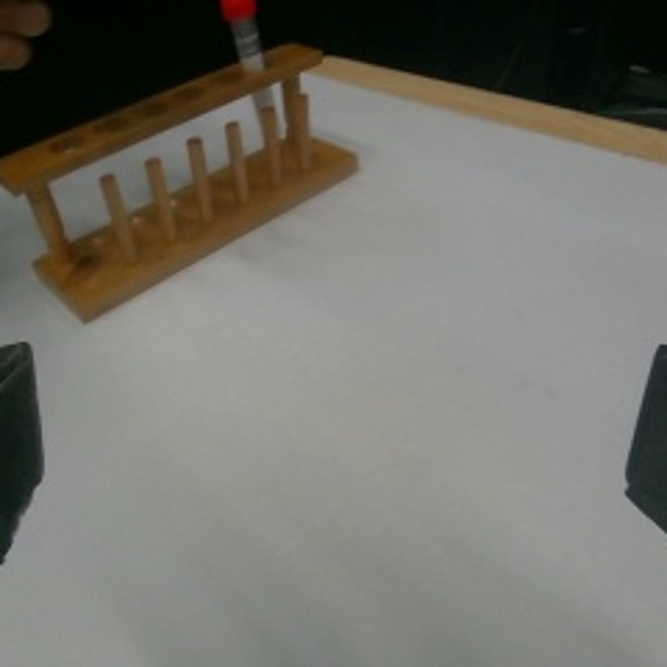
Input: Sanity check: how long is the wooden rack really?
A. 7.9 inches
B. 2.3 inches
C. 4.3 inches
D. 1.3 inches
Output: A. 7.9 inches
Input: Is the wooden rack more than 5.9 inches wide, edge to edge?
A. No
B. Yes
Output: A. No
Input: Camera distance of the wooden rack?
A. 23.9 inches
B. 61.4 inches
C. 38.3 inches
D. 14.9 inches
Output: D. 14.9 inches
